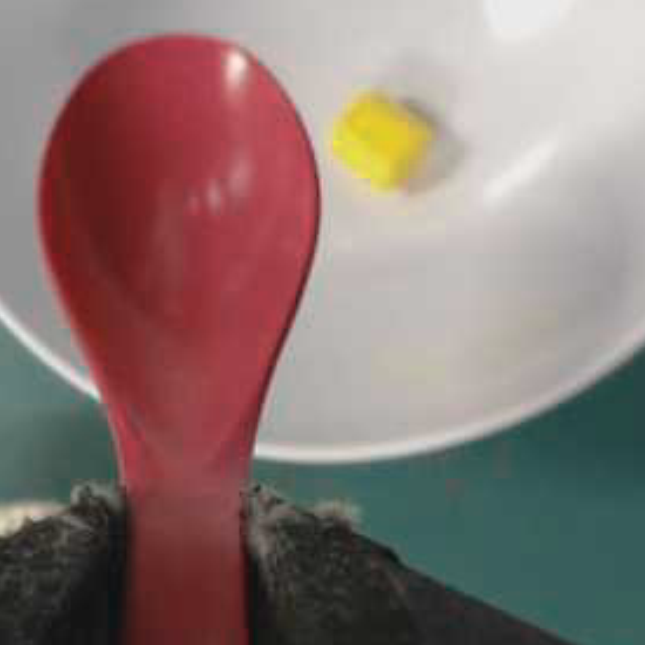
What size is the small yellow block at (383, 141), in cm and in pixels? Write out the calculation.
Physical size ≈ 1.8 cm
Endpoints: (340, 115), (418, 163)
Size in pixels = √((418 − 340)² + (163 − 115)²) = 92 px
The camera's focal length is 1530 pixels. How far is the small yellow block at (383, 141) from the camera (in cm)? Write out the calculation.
Depth = focal length × physical size ÷ size in pixels = 1530 × 1.8 ÷ 92 = 29.9 cm
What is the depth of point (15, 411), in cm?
33.3
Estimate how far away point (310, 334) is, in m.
0.287
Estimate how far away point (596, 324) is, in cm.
24.5
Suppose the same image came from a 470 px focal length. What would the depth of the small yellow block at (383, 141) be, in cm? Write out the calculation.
Depth = focal length × physical size ÷ size in pixels = 470 × 1.8 ÷ 92 = 9.2 cm
